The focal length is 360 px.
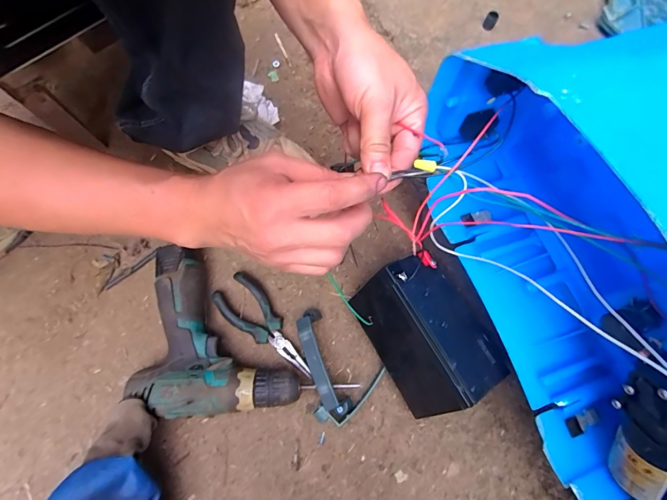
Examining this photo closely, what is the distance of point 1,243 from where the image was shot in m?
0.47

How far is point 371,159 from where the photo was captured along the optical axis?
0.27m

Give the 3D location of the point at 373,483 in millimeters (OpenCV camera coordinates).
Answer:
(45, 262, 401)

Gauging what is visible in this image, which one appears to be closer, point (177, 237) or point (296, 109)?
point (177, 237)

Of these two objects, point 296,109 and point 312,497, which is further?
point 296,109

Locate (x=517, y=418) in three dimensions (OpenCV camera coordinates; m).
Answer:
(0.200, 0.184, 0.390)

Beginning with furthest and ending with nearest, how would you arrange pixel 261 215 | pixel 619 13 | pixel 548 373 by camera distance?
1. pixel 619 13
2. pixel 548 373
3. pixel 261 215

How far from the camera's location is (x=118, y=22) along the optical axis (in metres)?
0.27

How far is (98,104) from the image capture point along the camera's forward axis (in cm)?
57.6

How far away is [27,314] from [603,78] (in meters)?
0.66

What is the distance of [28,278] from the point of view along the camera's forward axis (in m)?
0.48

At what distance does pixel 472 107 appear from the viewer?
313 millimetres

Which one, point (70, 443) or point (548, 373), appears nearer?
point (548, 373)

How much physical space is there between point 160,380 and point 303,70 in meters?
0.50

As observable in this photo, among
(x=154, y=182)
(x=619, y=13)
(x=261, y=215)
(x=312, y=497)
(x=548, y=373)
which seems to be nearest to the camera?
(x=261, y=215)

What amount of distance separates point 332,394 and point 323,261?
0.20 meters

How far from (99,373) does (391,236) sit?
1.334 feet

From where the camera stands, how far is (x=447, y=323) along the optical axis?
35.3 cm

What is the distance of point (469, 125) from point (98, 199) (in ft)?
1.05

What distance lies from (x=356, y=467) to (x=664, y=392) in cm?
30.8

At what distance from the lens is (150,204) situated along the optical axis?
0.27 m

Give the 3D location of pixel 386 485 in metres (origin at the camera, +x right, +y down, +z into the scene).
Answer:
(0.060, 0.264, 0.400)

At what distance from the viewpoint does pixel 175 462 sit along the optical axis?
1.336 ft
